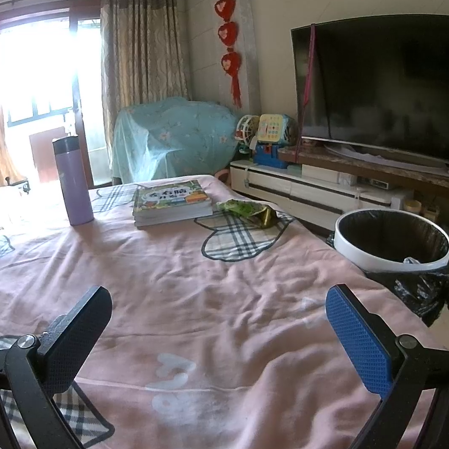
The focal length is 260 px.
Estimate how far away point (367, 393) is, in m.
0.146
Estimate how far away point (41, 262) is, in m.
0.370
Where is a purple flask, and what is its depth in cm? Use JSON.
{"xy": [72, 181], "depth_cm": 50.2}
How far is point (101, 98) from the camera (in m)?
2.142
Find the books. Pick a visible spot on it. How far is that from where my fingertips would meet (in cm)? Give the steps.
Where the fingertips would meet: at (215, 280), depth: about 13.1 cm
Books: at (172, 203), depth: about 52.4 cm
Forward = object depth - fingertip depth = 52.4 - 13.1 = 39.3 cm
Right of the fingertips: about -8.8 cm
Down from the fingertips: about -5.3 cm
Straight-line distance = sqrt(forward^2 + right^2 + down^2) = sqrt(39.3^2 + (-8.8)^2 + (-5.3)^2) = 40.6 cm
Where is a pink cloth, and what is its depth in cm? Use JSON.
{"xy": [187, 273], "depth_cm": 34.4}
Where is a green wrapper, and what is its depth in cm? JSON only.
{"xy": [250, 213], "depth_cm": 46.6}
